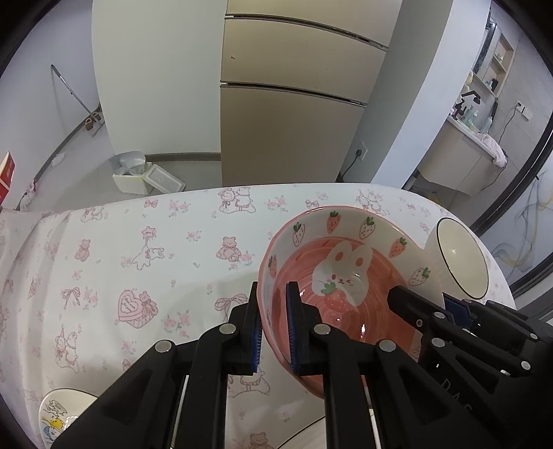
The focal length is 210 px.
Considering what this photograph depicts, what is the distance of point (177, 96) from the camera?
94.2 cm

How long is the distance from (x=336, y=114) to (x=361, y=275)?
68.9 centimetres

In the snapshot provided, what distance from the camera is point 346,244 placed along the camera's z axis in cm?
14.5

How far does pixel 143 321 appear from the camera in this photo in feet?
0.50

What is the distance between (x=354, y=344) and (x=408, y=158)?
1.12m

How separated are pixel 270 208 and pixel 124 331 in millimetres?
208

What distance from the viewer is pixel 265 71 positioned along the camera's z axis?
20.30 inches

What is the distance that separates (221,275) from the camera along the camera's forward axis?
192 mm

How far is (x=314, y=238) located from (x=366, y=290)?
0.208 ft

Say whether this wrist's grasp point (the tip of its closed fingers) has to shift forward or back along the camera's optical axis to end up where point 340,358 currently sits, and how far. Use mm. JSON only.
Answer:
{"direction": "back", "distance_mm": 69}

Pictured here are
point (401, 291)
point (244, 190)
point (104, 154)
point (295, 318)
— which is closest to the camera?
point (295, 318)

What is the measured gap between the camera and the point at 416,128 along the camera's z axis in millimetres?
735

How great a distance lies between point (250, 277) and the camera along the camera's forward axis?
19.6cm

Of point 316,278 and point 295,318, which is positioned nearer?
point 295,318

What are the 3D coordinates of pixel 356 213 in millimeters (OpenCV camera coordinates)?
(53, -13, 133)

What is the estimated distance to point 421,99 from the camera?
60.8 centimetres

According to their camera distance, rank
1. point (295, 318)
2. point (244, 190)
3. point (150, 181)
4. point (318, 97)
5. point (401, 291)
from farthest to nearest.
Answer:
point (150, 181), point (318, 97), point (244, 190), point (401, 291), point (295, 318)

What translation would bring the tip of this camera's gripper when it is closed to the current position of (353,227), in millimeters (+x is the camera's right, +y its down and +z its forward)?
(52, -39, 8)

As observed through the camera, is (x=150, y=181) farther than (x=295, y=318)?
Yes

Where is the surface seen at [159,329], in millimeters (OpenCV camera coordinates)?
(-102, 85, 151)

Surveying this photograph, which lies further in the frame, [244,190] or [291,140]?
[291,140]

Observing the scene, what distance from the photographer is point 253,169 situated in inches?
33.55

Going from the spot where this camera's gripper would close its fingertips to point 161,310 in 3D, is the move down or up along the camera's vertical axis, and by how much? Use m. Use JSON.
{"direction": "down", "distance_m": 0.035}

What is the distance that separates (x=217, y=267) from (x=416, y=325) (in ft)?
0.56

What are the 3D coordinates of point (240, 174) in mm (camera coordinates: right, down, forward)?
(-155, -249, 876)

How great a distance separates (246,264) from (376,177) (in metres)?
1.03

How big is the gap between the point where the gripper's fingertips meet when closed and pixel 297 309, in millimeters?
37
